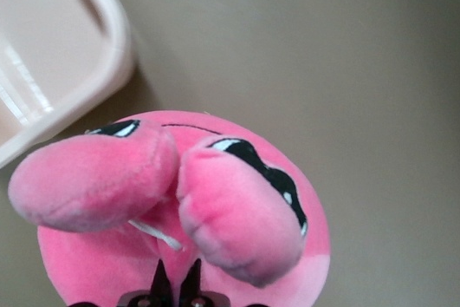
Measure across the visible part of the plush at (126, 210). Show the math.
Actual size ~ 15.8 cm
Endpoints: (13, 206), (325, 219)
Size in the image = sqrt((325 - 13)**2 + (219 - 206)**2) = 312 px
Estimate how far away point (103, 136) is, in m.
0.152
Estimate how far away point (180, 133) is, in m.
0.176
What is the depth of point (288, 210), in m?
0.137
